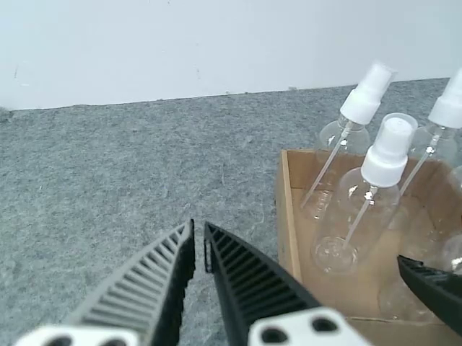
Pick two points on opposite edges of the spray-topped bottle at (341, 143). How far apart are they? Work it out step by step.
Physical size ≈ 16.7 cm
Endpoints: (300, 203), (392, 71)
Size in pixels = √((392 − 300)² + (203 − 71)²) = 161 px
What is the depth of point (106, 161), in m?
0.42
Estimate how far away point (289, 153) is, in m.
0.36
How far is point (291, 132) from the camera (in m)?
0.47
